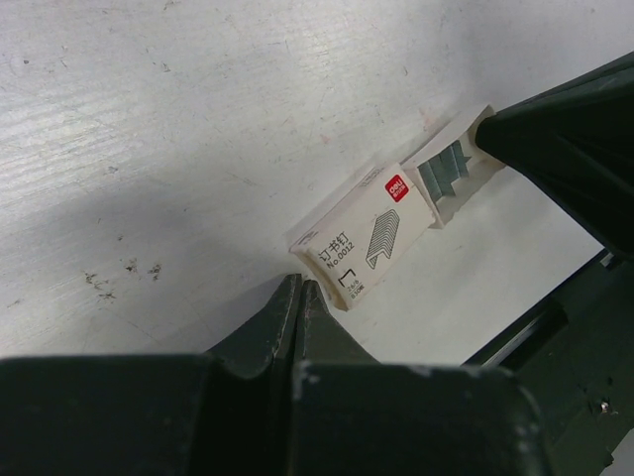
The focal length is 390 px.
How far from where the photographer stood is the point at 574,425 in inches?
10.24

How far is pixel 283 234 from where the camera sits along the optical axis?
14.9 cm

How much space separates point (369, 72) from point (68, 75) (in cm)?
10.8

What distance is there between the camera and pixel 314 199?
15.3cm

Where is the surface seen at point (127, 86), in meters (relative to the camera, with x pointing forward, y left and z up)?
(0.119, 0.058, 0.048)

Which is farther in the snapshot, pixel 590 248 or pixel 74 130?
pixel 590 248

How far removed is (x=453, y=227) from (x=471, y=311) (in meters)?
0.05

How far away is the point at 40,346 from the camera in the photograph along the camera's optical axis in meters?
0.12

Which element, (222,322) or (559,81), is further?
(559,81)

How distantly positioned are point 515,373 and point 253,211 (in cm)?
18.9

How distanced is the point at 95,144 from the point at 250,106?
5.1 cm

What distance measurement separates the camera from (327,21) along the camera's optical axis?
14.8 centimetres

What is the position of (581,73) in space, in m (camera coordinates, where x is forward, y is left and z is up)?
(0.228, -0.157, 0.100)

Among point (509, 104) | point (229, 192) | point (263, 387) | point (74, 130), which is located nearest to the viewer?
point (263, 387)

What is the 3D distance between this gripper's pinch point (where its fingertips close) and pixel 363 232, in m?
0.03

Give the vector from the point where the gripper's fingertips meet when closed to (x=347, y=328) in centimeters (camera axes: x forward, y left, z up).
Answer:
(1.8, -1.9, -2.0)

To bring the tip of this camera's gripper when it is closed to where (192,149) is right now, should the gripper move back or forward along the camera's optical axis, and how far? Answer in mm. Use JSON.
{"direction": "back", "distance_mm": 20}

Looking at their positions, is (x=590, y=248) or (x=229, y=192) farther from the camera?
(x=590, y=248)

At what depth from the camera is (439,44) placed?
175mm

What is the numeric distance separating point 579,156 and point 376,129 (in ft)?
0.25

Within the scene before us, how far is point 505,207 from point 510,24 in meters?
0.09

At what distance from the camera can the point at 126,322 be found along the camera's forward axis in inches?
4.95

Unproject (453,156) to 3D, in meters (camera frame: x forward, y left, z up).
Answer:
(0.169, -0.060, 0.038)

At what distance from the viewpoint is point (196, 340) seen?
137 millimetres

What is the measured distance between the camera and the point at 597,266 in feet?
0.86

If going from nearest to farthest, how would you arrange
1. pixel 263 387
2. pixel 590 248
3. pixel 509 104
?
1. pixel 263 387
2. pixel 509 104
3. pixel 590 248

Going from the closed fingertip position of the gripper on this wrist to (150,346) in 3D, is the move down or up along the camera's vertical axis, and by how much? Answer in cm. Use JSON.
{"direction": "down", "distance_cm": 1.8}
